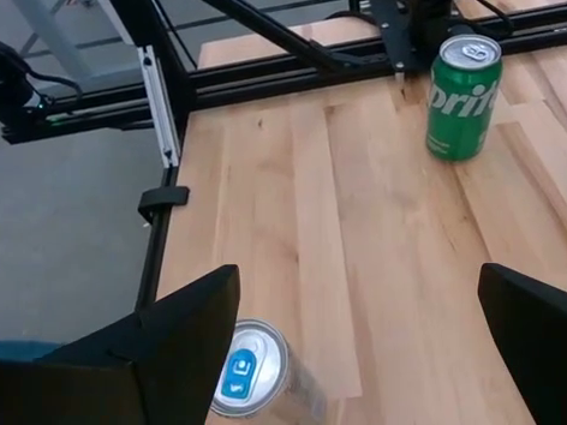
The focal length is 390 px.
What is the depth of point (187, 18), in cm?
250.3
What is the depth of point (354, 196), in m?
0.437
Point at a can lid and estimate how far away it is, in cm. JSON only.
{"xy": [470, 52], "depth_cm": 36.0}
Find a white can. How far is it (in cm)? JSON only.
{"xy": [270, 393], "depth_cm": 20.0}
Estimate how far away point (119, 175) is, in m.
1.783
